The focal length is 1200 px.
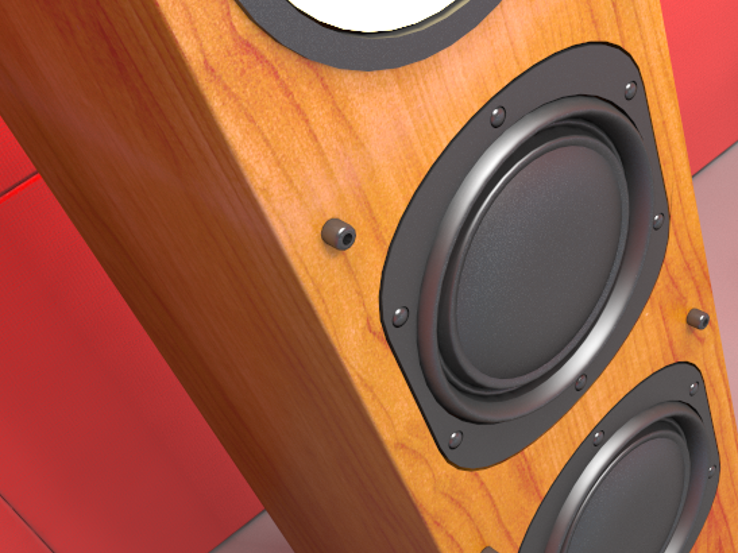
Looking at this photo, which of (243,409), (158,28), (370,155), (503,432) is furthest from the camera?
(243,409)

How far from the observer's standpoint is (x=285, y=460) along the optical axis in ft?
2.09

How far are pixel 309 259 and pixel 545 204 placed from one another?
12 cm

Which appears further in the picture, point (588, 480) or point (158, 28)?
point (588, 480)

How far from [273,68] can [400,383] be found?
0.49 feet

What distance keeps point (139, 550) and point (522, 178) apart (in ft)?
2.90

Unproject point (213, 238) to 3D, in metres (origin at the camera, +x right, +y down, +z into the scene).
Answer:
(-0.06, -0.01, 0.45)

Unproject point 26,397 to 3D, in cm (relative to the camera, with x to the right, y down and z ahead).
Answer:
(-30, 10, 108)

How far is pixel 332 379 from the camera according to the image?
46 centimetres

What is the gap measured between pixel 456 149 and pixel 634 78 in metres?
0.11

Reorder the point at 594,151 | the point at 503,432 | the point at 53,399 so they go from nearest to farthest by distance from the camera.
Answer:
1. the point at 594,151
2. the point at 503,432
3. the point at 53,399

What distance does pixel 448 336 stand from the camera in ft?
1.56

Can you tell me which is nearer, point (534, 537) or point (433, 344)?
point (433, 344)

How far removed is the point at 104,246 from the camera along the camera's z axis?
0.60m

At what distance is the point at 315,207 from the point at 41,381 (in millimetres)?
736

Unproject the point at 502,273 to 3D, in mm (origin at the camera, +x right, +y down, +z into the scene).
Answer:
(53, -1, 473)

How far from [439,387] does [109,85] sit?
0.17m

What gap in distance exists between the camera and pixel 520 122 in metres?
0.46

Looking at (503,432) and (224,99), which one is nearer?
(224,99)

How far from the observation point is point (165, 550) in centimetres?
126

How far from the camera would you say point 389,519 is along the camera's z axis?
557mm

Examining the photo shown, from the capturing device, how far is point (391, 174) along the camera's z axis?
0.42m

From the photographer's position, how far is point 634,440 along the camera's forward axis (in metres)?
0.62
